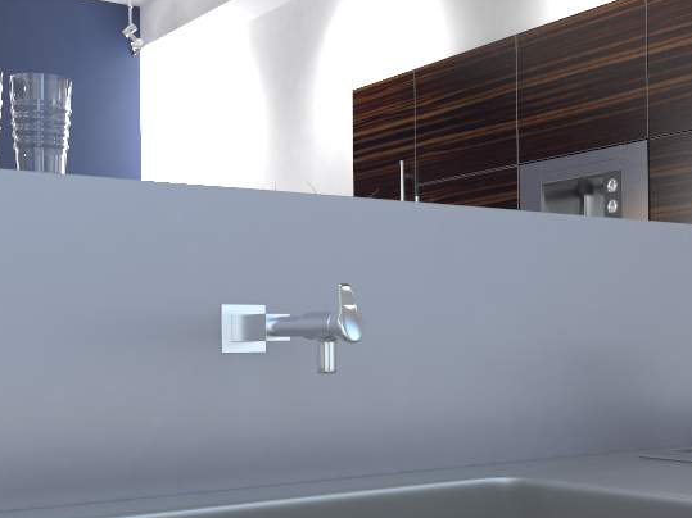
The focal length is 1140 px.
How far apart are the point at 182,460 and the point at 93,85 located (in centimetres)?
702

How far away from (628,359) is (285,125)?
17.8 feet

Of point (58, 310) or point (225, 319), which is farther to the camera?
point (225, 319)

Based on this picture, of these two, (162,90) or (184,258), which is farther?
(162,90)

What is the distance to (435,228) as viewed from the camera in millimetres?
1675

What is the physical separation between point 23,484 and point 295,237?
1.53 feet

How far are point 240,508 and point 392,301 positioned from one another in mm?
403

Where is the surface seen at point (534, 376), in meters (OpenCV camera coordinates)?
(0.29, 0.18, 1.76)

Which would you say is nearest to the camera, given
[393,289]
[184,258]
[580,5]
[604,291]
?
[184,258]

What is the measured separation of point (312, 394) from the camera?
5.07 feet

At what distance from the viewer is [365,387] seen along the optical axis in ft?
5.22

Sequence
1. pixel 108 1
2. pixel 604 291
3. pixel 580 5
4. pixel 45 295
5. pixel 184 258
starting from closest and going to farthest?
pixel 45 295 → pixel 184 258 → pixel 604 291 → pixel 580 5 → pixel 108 1

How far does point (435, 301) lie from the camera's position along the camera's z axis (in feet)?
5.47

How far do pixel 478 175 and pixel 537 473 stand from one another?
3918 millimetres

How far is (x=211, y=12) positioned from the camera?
24.3 feet

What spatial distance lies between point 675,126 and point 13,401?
3513mm

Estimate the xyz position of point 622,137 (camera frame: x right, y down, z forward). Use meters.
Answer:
(1.13, -0.50, 4.61)

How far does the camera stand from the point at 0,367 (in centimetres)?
134

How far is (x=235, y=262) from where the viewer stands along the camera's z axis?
1500 millimetres

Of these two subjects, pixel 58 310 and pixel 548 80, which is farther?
pixel 548 80

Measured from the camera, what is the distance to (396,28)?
242 inches

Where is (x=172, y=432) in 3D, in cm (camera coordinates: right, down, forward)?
(-21, 22, 144)

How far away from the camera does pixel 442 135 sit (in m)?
5.66
